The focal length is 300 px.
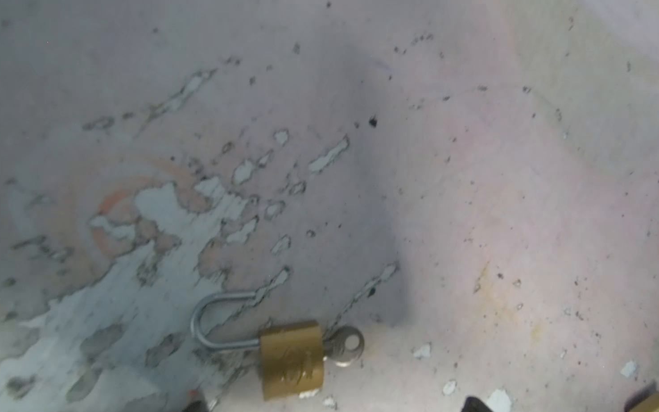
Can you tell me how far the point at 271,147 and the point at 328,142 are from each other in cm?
1.9

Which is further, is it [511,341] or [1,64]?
[511,341]

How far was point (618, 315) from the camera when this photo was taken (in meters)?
0.159

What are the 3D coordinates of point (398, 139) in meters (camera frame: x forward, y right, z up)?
(0.110, 0.025, 0.022)

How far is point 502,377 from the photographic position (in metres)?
0.134

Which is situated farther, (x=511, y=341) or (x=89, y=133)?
(x=511, y=341)

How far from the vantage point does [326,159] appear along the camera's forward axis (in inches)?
4.01

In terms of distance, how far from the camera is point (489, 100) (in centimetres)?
12.2

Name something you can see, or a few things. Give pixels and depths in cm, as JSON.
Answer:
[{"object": "brass padlock", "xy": [291, 360], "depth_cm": 9.1}]

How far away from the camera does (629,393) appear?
0.552 feet

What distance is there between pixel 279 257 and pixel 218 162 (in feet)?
0.109

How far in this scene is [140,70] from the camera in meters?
0.084

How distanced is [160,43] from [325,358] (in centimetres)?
10.4

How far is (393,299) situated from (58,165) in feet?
0.359

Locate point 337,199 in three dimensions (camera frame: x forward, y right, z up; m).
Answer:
(0.104, 0.003, 0.001)

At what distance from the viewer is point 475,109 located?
12.0 cm

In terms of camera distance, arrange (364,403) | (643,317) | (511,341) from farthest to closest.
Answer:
(643,317), (511,341), (364,403)

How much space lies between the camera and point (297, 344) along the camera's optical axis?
9.2 cm
